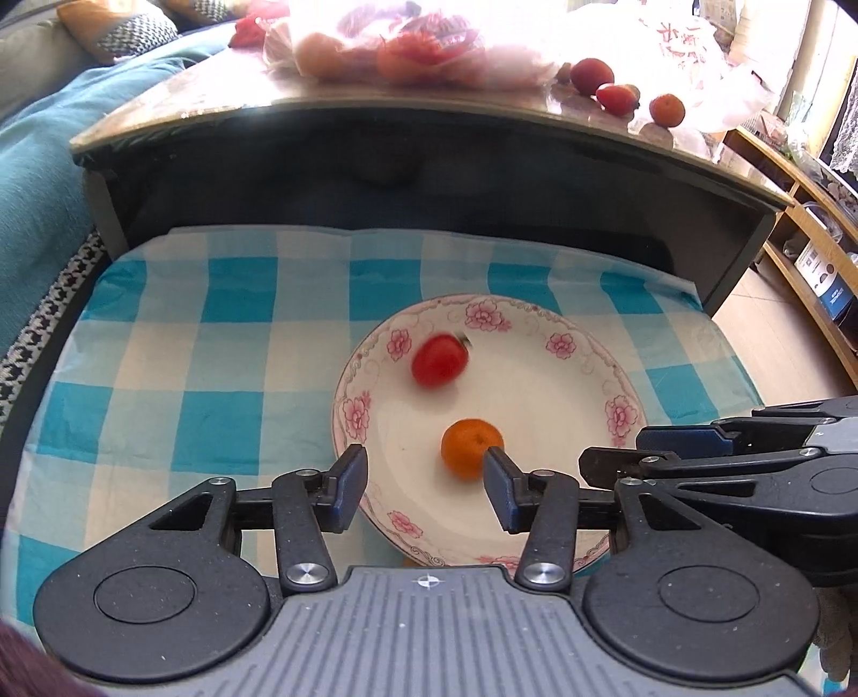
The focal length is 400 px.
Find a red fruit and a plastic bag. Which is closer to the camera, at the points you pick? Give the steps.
Red fruit: at (440, 361), depth ≈ 23.8 cm
Plastic bag: at (397, 48), depth ≈ 18.3 cm
Depths: 18.3 < 23.8
Closer: plastic bag
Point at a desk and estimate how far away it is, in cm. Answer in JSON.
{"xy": [375, 108], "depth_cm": 19.8}
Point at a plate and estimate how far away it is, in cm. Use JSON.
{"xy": [542, 386], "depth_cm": 25.9}
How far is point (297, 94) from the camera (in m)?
0.19
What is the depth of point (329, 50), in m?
0.18
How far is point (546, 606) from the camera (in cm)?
5.2
